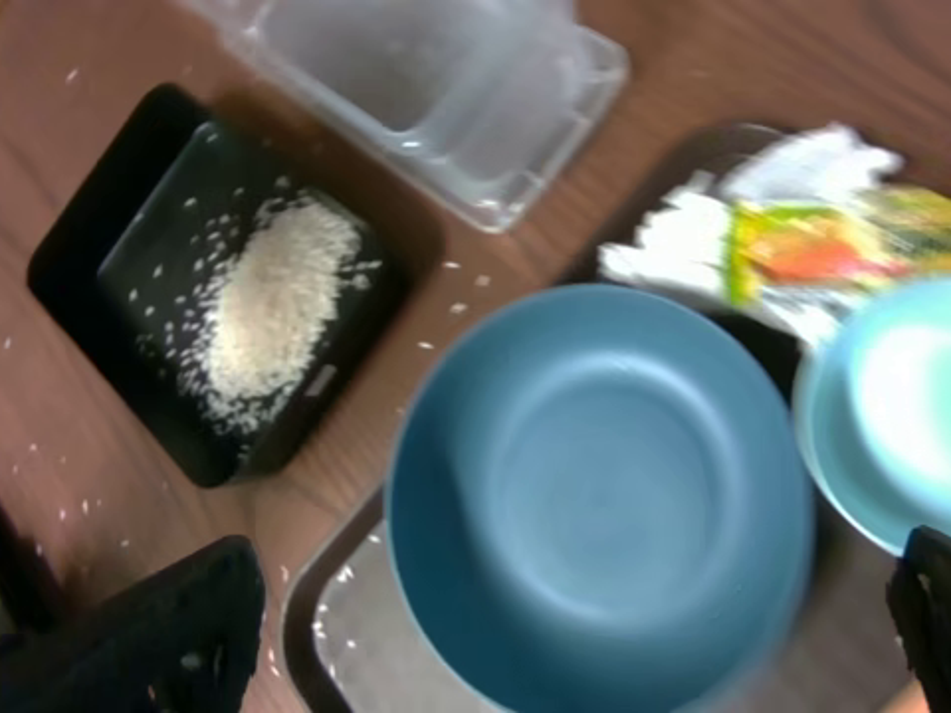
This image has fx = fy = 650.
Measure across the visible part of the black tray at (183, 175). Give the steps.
Actual span ≈ 19.0 cm
Edge pixels: (127, 400), (292, 175)
Span in the image = sqrt((292 - 127)^2 + (400 - 175)^2) = 279 px
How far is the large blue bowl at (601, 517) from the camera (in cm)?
31.1
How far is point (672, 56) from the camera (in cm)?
38.7
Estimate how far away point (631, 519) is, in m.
0.33
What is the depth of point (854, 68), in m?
0.35
